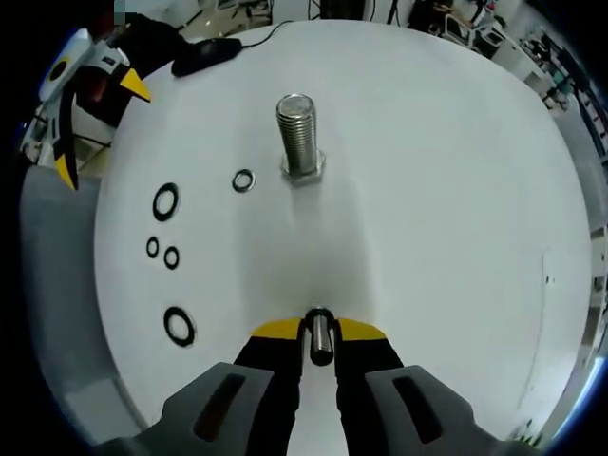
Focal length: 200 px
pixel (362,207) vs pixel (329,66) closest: Pixel (362,207).
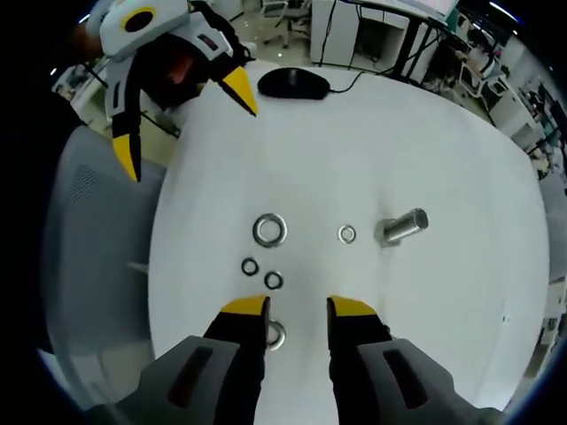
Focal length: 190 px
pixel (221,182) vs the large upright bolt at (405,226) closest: The large upright bolt at (405,226).
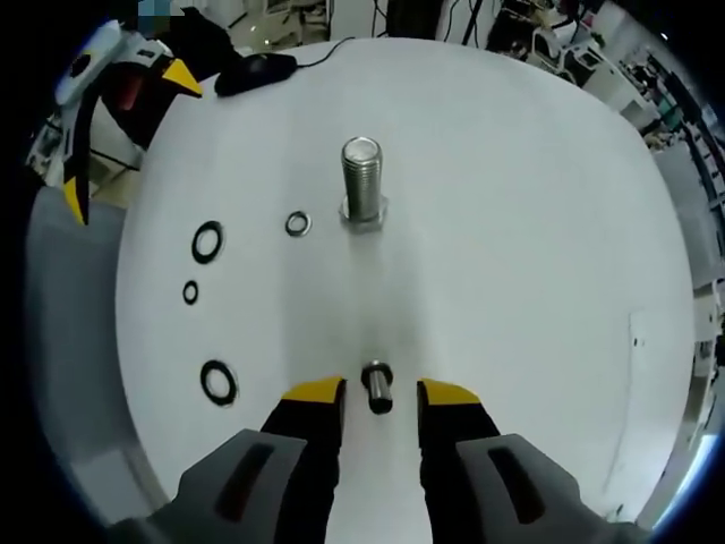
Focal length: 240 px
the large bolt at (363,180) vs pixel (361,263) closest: The large bolt at (363,180).
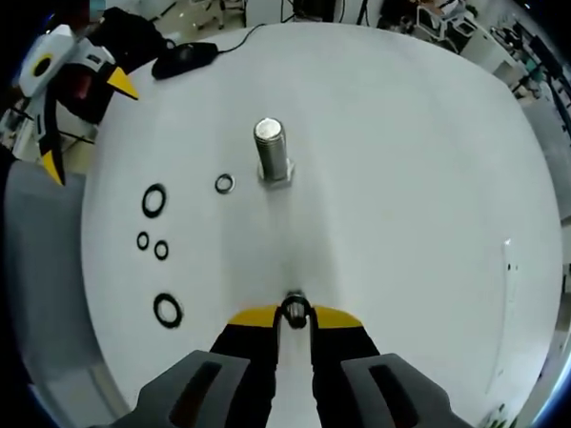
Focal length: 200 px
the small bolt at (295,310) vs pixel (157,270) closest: The small bolt at (295,310).
